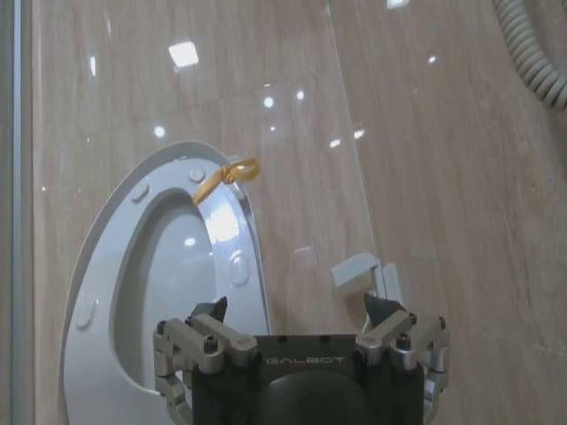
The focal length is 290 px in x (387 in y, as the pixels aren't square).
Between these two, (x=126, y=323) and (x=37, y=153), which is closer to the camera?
(x=126, y=323)

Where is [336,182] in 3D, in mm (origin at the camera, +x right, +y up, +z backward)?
(158, 83, -910)

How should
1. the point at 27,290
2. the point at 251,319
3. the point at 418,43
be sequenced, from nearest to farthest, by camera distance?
the point at 418,43 < the point at 251,319 < the point at 27,290

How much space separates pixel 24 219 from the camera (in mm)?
897

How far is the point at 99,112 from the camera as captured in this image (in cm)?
99.0

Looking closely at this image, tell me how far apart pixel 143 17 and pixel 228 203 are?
79.3cm

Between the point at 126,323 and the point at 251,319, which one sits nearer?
the point at 251,319

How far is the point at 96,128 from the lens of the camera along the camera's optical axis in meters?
0.981

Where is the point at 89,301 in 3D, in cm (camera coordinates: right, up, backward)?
(-39.2, -12.5, -56.8)

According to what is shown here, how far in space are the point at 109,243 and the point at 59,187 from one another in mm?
513

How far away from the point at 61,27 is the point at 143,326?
0.968 metres

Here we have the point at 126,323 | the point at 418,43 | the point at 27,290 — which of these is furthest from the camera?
the point at 27,290

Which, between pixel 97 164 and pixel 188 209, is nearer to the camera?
pixel 188 209

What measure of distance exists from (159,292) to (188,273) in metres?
0.069

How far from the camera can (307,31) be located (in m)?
0.999

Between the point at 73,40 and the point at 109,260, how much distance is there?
2.614 feet

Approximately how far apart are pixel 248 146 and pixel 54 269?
669mm

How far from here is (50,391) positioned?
778 millimetres

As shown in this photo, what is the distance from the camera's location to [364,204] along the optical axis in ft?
2.917

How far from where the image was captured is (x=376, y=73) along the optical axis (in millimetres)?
593

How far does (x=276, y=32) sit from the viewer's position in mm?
1006

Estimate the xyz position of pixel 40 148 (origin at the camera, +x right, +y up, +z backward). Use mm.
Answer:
(-843, 178, -975)

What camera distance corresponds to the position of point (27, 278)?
2.804 ft
